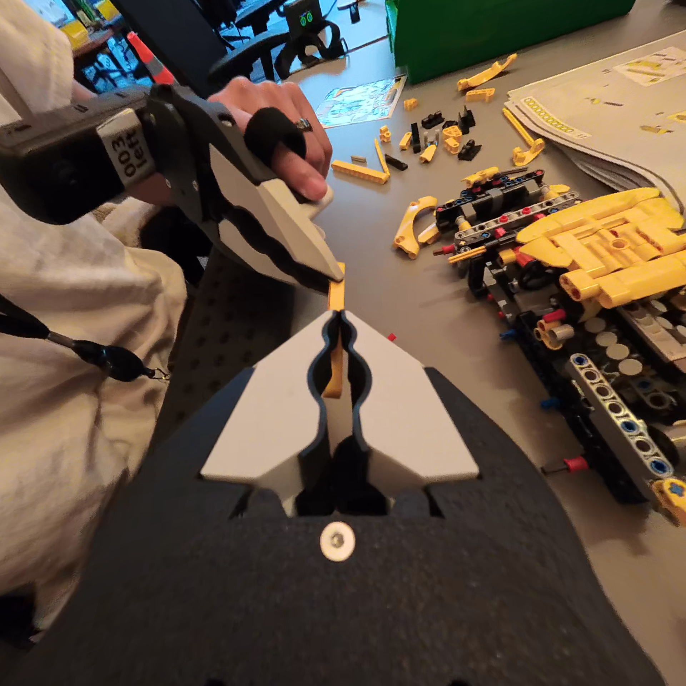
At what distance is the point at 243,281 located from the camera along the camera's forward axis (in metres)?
0.268

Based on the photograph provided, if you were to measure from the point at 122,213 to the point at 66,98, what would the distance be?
0.179m

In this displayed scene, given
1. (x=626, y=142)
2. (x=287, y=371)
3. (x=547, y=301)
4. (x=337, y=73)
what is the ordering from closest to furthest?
(x=287, y=371) < (x=547, y=301) < (x=626, y=142) < (x=337, y=73)

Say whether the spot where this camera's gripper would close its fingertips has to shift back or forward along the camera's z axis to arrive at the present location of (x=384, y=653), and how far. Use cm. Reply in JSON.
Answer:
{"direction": "back", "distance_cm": 11.4}

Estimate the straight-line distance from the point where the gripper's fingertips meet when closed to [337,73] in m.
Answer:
0.594

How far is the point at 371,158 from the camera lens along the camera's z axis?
35.0cm

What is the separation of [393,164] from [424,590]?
1.232 feet

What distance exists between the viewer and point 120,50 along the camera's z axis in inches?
136.57

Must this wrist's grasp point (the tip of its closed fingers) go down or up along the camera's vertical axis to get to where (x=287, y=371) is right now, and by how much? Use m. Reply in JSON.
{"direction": "down", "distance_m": 0.024}

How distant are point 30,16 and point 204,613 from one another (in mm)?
458

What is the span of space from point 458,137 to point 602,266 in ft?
0.857

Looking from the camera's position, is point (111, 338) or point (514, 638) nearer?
point (514, 638)

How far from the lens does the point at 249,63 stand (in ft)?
2.382

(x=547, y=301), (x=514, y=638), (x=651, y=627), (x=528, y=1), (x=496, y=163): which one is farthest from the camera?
(x=528, y=1)

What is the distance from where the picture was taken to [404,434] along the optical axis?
7.3cm

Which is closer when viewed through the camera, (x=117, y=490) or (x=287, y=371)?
(x=287, y=371)

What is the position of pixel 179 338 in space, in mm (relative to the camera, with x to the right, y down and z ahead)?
(-178, -4, 313)

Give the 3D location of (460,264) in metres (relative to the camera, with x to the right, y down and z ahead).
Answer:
(0.089, -0.059, 0.218)

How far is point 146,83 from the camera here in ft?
10.319

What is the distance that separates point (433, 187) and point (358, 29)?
0.584 meters

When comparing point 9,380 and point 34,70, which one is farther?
point 34,70

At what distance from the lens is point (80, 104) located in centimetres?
16.2

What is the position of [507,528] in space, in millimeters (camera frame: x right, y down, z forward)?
(31, 35, 55)

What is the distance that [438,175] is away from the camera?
0.299 metres

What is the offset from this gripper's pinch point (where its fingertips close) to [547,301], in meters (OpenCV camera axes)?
(0.130, -0.011, 0.029)

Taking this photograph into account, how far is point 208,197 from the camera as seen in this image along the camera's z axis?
0.630 ft

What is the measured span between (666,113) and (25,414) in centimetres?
55.7
